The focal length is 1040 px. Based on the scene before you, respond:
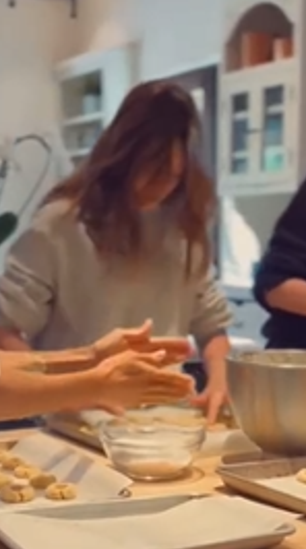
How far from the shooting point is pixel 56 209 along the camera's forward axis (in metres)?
2.03

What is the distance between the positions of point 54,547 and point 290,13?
11.3ft

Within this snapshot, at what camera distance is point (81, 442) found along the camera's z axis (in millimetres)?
1468

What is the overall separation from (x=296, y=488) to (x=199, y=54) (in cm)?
405

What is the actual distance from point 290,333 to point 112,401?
1038 millimetres

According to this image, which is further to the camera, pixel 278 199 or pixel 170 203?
pixel 278 199

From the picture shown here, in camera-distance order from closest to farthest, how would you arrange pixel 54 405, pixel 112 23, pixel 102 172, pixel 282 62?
pixel 54 405
pixel 102 172
pixel 282 62
pixel 112 23

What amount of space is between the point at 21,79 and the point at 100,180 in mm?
4593

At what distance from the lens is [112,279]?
2013mm

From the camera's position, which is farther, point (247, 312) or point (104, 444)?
point (247, 312)

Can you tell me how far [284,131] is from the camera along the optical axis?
4.08m

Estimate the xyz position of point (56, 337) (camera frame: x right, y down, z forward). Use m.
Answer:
(-0.19, 0.12, 2.04)

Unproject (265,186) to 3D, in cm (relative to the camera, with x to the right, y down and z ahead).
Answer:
(46, -36, 427)

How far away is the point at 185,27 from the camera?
16.7ft

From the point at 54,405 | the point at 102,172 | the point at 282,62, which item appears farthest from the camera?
the point at 282,62

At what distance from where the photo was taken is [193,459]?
52.5 inches

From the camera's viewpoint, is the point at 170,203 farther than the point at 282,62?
No

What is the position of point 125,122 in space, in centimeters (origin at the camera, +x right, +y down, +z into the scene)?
(-5, -29, 203)

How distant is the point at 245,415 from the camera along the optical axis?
133 centimetres

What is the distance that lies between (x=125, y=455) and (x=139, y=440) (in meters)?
0.02

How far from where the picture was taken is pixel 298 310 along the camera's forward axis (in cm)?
204

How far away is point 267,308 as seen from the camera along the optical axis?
2.17 metres

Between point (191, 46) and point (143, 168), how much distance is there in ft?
10.4
